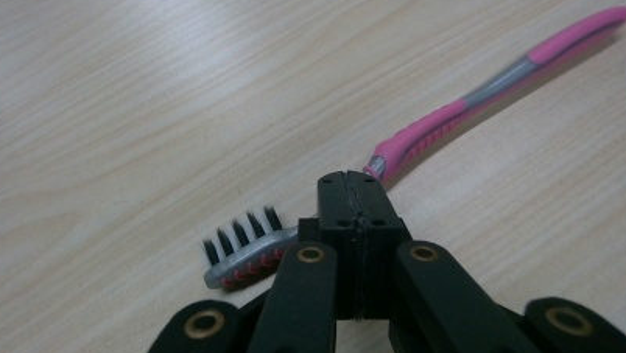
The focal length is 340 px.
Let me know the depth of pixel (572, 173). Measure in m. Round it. 0.11 meters.
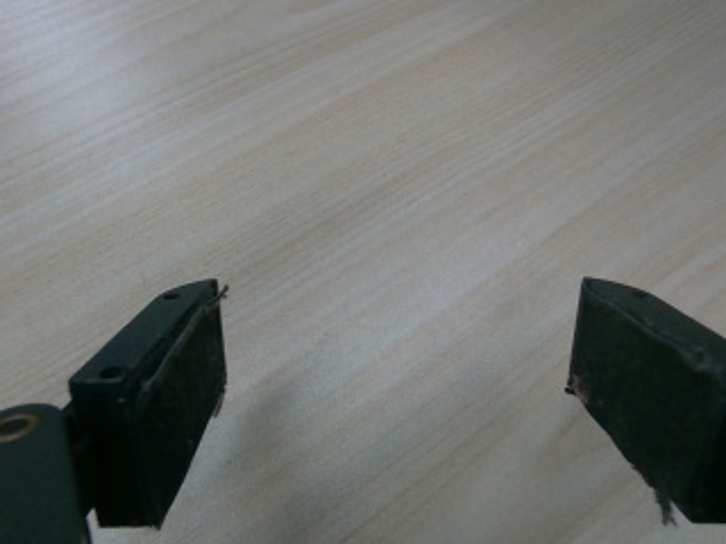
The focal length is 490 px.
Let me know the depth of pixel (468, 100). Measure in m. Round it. 0.17 meters.
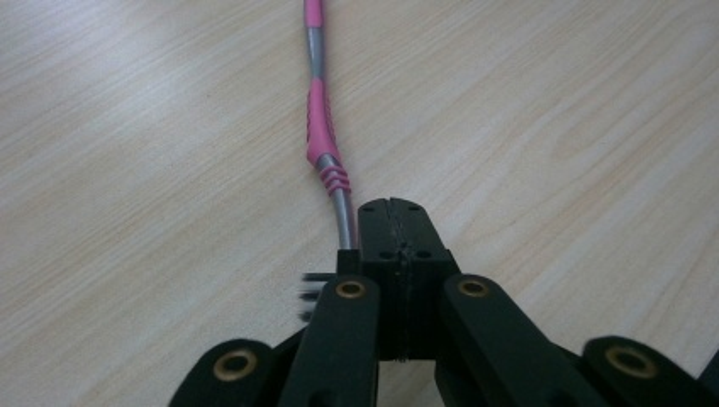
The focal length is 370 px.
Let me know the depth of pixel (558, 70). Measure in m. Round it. 0.15 meters.
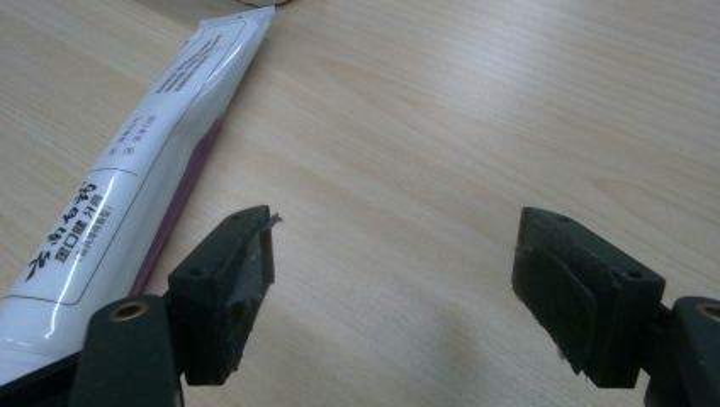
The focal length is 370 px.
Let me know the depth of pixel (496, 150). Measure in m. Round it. 0.17 meters.
